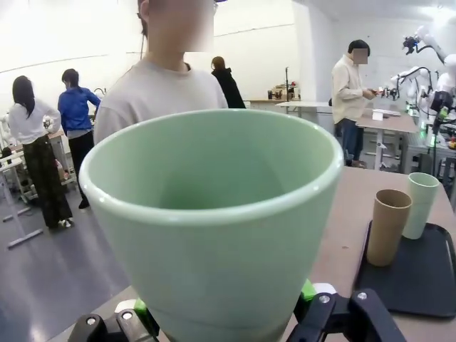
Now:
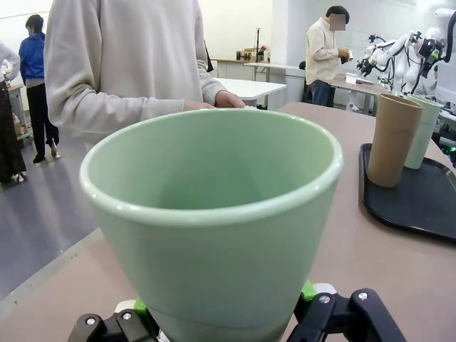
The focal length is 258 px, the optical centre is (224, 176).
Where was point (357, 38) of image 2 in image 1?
[384, 64]
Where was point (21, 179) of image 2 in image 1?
[68, 225]
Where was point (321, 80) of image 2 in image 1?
[349, 119]
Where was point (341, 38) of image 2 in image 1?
[367, 67]
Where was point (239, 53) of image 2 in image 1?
[270, 92]
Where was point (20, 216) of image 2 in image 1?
[69, 261]
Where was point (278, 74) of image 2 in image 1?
[309, 112]
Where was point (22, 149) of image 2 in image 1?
[67, 194]
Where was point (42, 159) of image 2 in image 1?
[87, 205]
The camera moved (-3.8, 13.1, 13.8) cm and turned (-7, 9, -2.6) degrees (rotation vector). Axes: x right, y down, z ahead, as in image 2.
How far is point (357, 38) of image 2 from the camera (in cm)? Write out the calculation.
Same point in image 1: (384, 64)
Lens distortion: too large to triangulate
Depth ≈ 372.2 cm
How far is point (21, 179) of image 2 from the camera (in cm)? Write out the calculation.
Same point in image 1: (68, 225)
Lens distortion: too large to triangulate
Depth ≈ 207.5 cm
